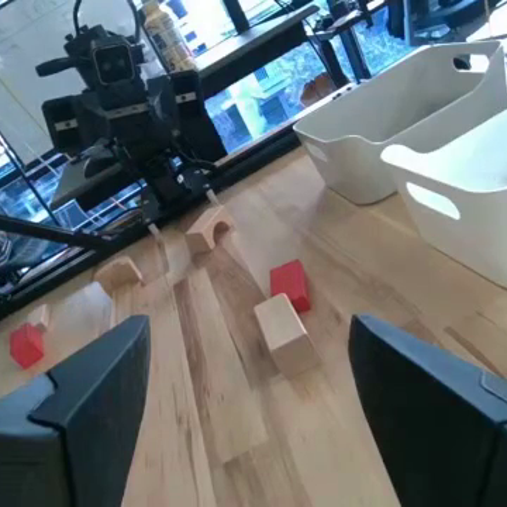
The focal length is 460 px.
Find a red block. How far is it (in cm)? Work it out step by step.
Pixel: (26, 338)
Edge pixels: (26, 324), (26, 368)
Size in pixels = 368 - 324 = 44 px
Real size ≈ 5.6 cm
Depth = focal length * real size / size in pixels = 460 * 5.6 / 44 = 58.5 cm
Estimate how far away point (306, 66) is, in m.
3.214
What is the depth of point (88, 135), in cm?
53.9
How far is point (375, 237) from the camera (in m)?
0.428
